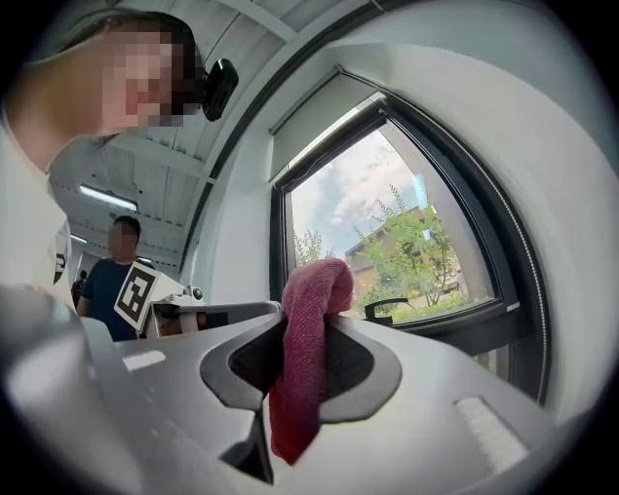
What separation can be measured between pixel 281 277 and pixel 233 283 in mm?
203

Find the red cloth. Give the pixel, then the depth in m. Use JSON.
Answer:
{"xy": [303, 357], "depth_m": 0.074}

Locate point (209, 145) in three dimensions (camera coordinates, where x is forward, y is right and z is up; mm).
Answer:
(1350, -1210, 1224)

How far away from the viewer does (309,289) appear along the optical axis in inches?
3.50

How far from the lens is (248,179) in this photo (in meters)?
0.72

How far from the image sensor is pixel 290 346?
7.8 cm

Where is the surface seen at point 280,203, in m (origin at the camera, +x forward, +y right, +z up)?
(0.788, -0.162, 0.246)

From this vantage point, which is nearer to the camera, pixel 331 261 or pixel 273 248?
pixel 331 261

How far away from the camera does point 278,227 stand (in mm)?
727

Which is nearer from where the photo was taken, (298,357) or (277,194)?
(298,357)

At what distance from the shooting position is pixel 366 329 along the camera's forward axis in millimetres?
73

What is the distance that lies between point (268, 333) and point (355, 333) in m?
0.05

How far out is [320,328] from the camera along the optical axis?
80 millimetres

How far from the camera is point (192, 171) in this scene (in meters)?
1.42

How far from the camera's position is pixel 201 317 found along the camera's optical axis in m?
0.12

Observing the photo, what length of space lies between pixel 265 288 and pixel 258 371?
561mm

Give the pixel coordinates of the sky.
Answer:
(358, 183)

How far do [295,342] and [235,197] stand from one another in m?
0.70

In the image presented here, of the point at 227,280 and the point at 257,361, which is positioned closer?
the point at 257,361
